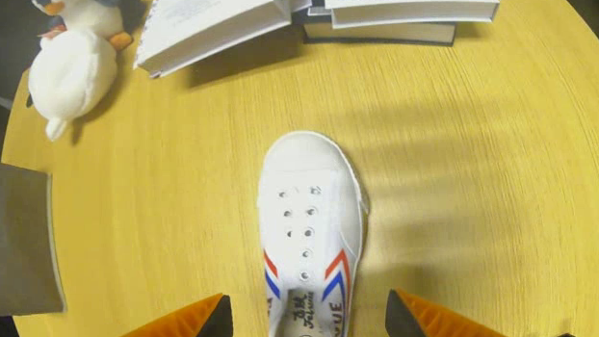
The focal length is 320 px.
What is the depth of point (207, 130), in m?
0.35
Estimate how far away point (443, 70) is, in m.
0.30
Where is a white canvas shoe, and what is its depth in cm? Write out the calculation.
Position in the image: (310, 199)
Endpoints: (265, 265), (359, 257)
Apparent size = √((359 - 265)² + (265 - 257)²) = 94 px
Real size ≈ 7.4 cm
Depth = focal length × real size / apparent size = 320 × 7.4 / 94 = 25.2 cm
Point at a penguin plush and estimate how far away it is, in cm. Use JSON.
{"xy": [88, 2], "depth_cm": 32.9}
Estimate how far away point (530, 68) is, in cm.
27.5
